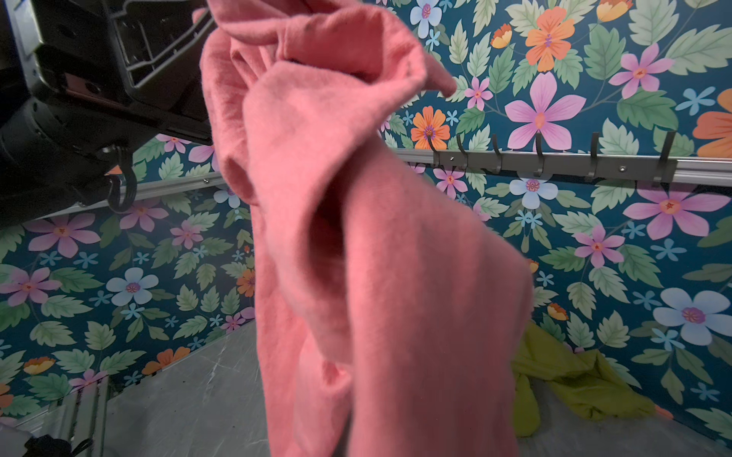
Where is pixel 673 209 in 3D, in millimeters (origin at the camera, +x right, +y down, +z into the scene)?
(440, -16, 386)

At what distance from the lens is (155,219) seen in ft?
1.99

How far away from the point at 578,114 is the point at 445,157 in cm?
25.0

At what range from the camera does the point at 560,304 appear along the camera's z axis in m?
0.54

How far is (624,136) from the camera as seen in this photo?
15.75 inches

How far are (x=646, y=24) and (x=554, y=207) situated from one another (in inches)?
10.89

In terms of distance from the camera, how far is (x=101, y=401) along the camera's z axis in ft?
1.77

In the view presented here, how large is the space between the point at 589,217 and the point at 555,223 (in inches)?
2.15

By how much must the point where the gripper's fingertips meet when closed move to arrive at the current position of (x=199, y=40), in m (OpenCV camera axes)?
(-0.109, -0.151, 0.057)

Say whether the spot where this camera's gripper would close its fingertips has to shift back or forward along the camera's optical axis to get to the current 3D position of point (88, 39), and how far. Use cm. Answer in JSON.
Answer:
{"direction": "forward", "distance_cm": 5.2}

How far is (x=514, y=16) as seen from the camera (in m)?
0.45

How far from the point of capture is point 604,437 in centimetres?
40.9

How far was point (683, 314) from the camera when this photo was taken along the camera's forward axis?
40.7 centimetres

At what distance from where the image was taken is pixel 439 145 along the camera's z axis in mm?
642

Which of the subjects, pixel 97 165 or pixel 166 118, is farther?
pixel 97 165

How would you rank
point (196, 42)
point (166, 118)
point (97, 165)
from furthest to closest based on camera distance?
point (97, 165) → point (166, 118) → point (196, 42)

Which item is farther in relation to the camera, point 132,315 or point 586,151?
point 132,315

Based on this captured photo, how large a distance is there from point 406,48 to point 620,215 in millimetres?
535

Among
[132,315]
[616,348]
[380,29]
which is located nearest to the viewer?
[380,29]

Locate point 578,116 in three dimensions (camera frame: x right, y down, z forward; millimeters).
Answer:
(331, -166, 432)

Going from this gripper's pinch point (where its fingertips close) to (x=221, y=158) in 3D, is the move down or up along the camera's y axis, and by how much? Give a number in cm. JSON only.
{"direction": "up", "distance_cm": 7.2}

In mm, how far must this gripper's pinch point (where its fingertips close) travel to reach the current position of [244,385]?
45

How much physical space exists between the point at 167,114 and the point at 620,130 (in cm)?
57.0

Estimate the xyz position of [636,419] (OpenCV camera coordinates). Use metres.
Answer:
(0.430, 0.317, 0.431)

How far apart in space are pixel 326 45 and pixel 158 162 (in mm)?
722

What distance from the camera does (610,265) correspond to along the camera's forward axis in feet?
1.51

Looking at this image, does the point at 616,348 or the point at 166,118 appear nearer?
the point at 166,118
